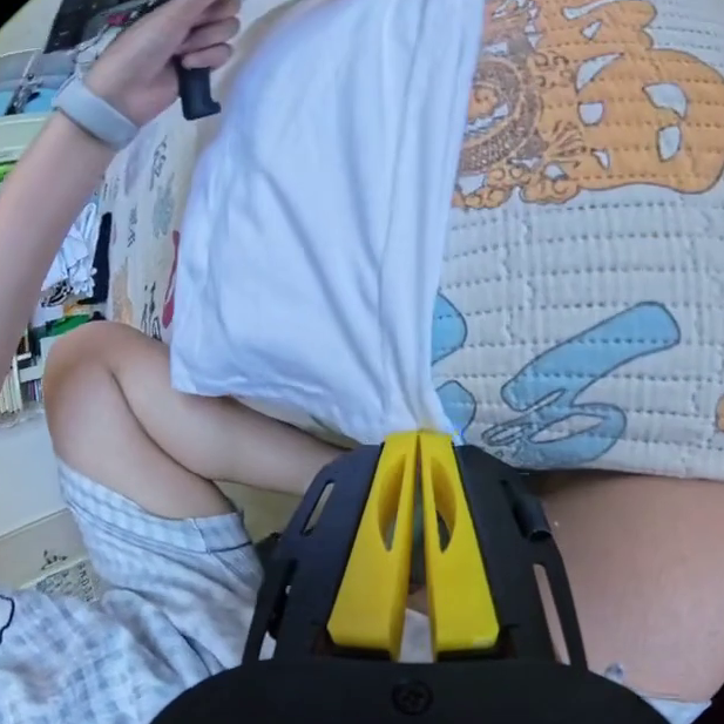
Do you think pixel (541, 366) or pixel (146, 397) is closer to the camera?
Answer:
pixel (541, 366)
Do you think pixel (454, 168) or pixel (640, 365) is closer to the camera?
Answer:
pixel (640, 365)
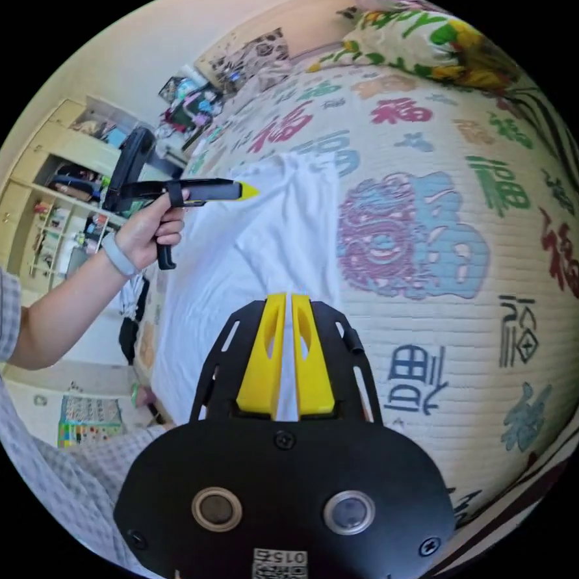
Do you think pixel (234, 171) or pixel (330, 234) is closer to the camera?
Answer:
pixel (330, 234)
Do you think pixel (355, 246) or pixel (205, 217) is closer to the camera?
Answer:
pixel (355, 246)
